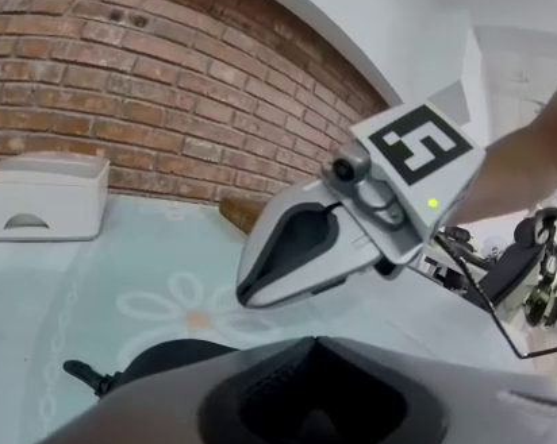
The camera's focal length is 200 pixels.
- Relative to the camera, is the spot at 267,72 nearer than the spot at 342,300? (Y/N)
- N
- Relative to the camera, is the spot at 302,224 nearer than the spot at 364,199? (Y/N)
- N
- Relative to the camera, is the spot at 302,288 nearer than the spot at 183,96? (Y/N)
- Y
